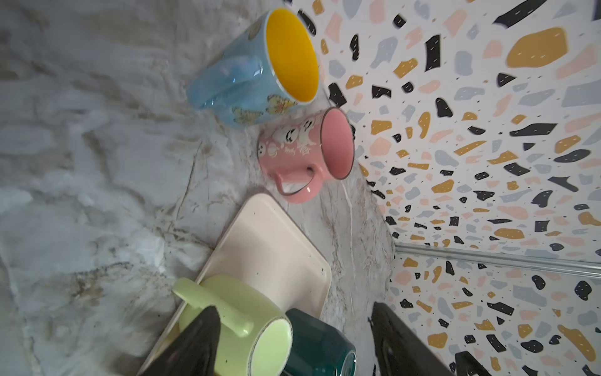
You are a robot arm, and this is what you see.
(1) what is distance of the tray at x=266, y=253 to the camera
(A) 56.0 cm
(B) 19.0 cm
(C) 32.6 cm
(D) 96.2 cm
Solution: (C)
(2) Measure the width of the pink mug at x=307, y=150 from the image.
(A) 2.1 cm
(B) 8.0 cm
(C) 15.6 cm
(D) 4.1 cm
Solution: (B)
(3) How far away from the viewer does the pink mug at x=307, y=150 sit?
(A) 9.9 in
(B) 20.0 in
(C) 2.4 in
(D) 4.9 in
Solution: (A)
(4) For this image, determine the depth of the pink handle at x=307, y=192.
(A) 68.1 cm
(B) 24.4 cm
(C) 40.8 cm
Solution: (B)
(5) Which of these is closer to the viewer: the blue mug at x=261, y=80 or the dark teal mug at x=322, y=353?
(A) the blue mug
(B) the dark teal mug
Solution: (A)
